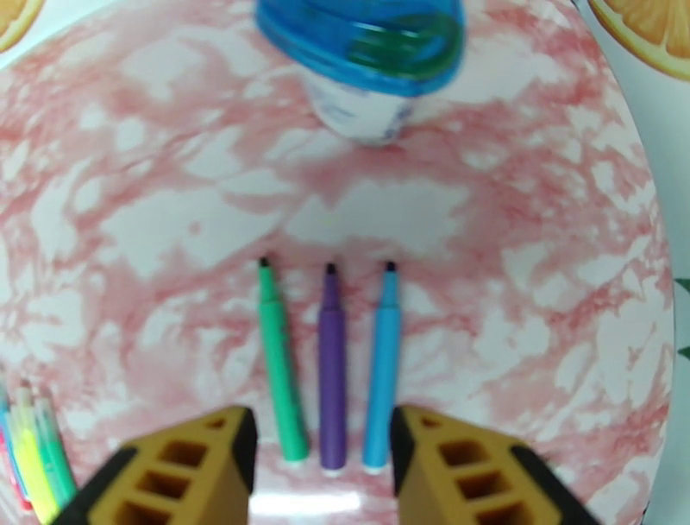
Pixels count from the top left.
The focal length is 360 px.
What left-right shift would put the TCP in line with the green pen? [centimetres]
Close to 2.5cm to the left.
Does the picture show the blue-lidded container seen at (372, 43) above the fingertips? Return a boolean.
True.
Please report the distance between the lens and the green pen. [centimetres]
Approximately 18.7cm.
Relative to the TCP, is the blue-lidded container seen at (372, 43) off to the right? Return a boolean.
true
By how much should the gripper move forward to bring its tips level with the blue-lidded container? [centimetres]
Still 8.3cm.
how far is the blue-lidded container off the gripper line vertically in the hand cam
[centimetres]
A correction of 9.9cm up.
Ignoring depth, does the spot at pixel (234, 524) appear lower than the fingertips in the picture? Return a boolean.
True.
